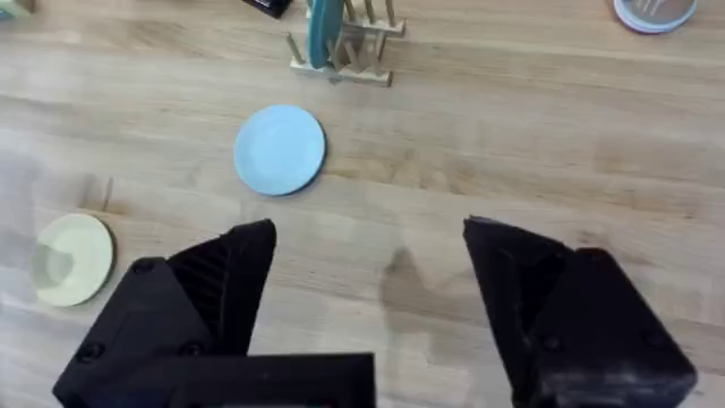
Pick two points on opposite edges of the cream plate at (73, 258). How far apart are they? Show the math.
Actual span ≈ 11.7 cm
Edge pixels: (74, 213), (74, 305)
Span in pixels = 305 - 213 = 92 px
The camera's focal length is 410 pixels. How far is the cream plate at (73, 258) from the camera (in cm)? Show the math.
Depth = focal length · actual span / span in pixels = 410 · 11.7 / 92 = 52.1 cm
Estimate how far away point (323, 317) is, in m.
0.459
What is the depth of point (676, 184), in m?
0.429
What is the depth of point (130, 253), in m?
0.513
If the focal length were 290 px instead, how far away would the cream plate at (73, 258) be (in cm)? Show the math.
Depth = focal length · actual span / span in pixels = 290 · 11.7 / 92 = 36.9 cm
